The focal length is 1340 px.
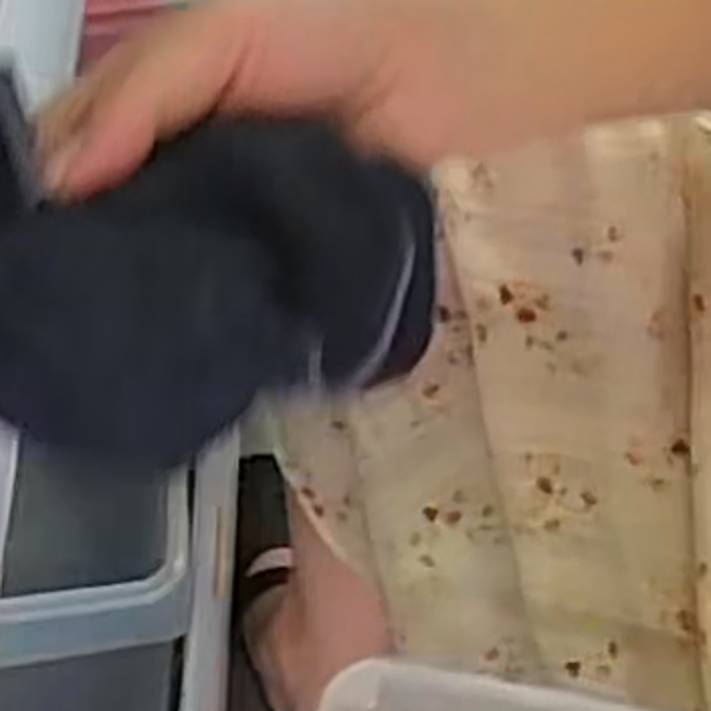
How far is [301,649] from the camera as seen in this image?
790 mm

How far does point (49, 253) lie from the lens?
0.980 ft

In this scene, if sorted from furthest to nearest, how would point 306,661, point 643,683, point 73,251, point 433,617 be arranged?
point 306,661, point 433,617, point 643,683, point 73,251

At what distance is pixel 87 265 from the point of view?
0.977 ft

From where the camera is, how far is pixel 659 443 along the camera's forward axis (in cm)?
52.7

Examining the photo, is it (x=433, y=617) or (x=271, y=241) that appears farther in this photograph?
(x=433, y=617)

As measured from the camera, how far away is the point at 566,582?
549 mm

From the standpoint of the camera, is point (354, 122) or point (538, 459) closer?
point (354, 122)

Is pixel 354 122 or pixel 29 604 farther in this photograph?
pixel 29 604

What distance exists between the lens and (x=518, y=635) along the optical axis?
1.998ft

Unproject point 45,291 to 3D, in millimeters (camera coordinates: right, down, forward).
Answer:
(-68, -14, 296)

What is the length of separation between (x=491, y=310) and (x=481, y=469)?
0.093m

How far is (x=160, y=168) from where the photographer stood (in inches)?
12.57

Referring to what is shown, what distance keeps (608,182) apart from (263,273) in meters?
0.241

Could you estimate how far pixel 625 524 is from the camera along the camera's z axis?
0.539 metres

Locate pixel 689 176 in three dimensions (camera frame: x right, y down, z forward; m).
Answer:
(0.129, -0.069, 0.521)

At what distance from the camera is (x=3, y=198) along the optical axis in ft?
1.002

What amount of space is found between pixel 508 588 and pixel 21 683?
27.9 cm

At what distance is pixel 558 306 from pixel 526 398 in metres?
0.040

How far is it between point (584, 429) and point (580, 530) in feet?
0.140

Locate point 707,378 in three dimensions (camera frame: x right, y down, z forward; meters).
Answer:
(0.130, 0.009, 0.495)

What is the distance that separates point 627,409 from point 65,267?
291 mm

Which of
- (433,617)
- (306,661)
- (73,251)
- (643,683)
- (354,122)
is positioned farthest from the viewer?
(306,661)
